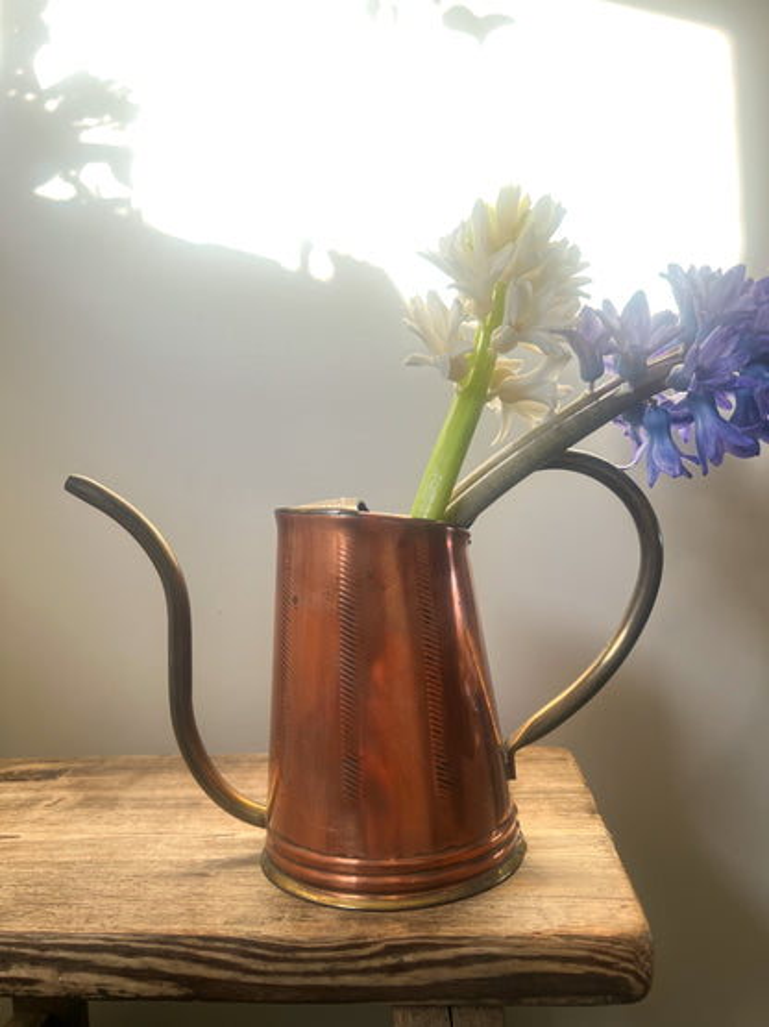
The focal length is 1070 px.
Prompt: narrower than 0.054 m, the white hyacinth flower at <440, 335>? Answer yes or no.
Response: Yes

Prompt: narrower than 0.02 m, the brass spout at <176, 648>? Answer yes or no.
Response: Yes

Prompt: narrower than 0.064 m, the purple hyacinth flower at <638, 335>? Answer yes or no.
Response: Yes

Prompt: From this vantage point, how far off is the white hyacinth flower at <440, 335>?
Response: Approximately 0.413 m

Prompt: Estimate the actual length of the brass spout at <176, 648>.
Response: Approximately 0.144 m

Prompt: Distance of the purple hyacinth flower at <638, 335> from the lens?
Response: Approximately 0.409 m

